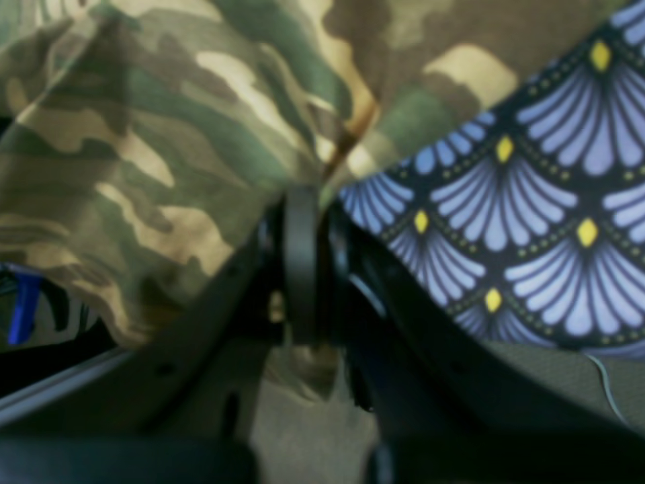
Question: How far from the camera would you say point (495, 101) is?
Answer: 4 inches

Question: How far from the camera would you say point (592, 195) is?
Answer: 3 inches

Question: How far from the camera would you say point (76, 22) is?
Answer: 5 inches

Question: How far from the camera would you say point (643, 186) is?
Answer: 3 inches

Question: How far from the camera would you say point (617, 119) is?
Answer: 3 inches

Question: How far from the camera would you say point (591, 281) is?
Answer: 4 inches

